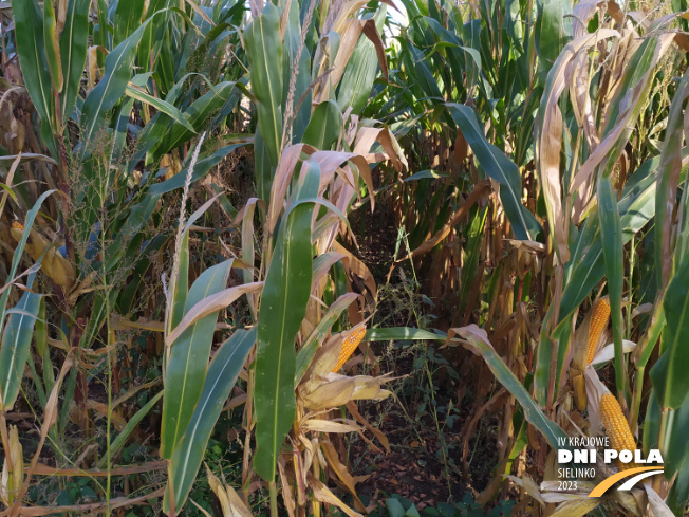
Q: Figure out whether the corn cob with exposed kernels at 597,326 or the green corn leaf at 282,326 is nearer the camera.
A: green corn leaf
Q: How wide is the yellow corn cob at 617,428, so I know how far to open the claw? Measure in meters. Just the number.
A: 0.05
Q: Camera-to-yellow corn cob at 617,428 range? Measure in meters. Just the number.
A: 1.48
